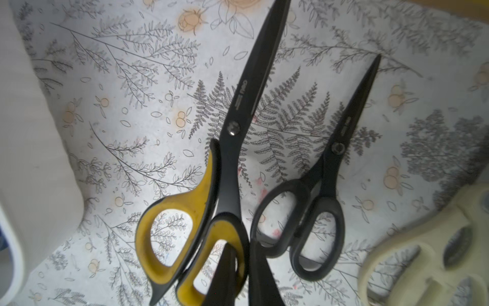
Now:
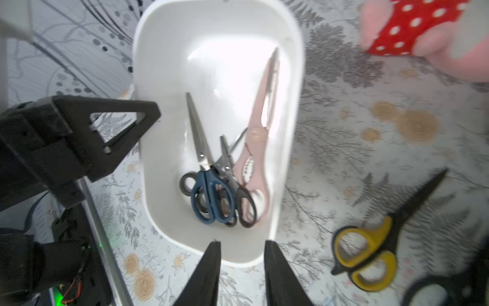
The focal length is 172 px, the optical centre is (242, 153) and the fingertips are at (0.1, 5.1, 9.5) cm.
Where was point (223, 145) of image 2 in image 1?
out of view
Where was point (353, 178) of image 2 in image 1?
[183, 98]
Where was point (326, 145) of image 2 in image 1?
[138, 60]
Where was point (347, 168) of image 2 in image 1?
[171, 85]
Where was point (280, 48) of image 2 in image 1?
out of view
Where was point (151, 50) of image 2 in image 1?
out of view
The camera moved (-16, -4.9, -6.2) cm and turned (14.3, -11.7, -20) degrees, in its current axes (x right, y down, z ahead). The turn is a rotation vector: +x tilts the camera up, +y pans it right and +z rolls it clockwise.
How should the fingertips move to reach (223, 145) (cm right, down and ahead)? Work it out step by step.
Match in image 1: out of view, so can't triangulate
Depth ≈ 22.8 cm
Right of the camera ≈ -2.5 cm
Down from the camera ≈ -0.9 cm
From the fingertips = (right, down, depth) - fingertips = (-2.5, -0.9, 22.8) - (0.1, 5.1, 9.5) = (-2.6, -6.0, 13.3) cm
Between the fingers? no
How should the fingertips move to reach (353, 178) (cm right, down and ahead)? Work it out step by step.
Match in image 1: (183, 98)
Lens distortion: small
Corrected for the turn = (183, 98) rotated by (-14.3, 11.7, 20) degrees = (235, 134)
Shift in x = 235 - 353 = -118 px
Pixels from centre = 235 - 242 = -7 px
Depth = (focal length × move right - pixels from centre × move ahead) / shift = (172 × (-16) - (-7) × (-6.2)) / (-118) = (-2752 - 43.4) / (-118) = -2795.4 / (-118) = 23.7 cm
Right of the camera ≈ 15.5 cm
Down from the camera ≈ 3.3 cm
From the fingertips = (right, down, depth) - fingertips = (15.5, 3.3, 23.7) - (0.1, 5.1, 9.5) = (15.4, -1.8, 14.2) cm
Between the fingers? no
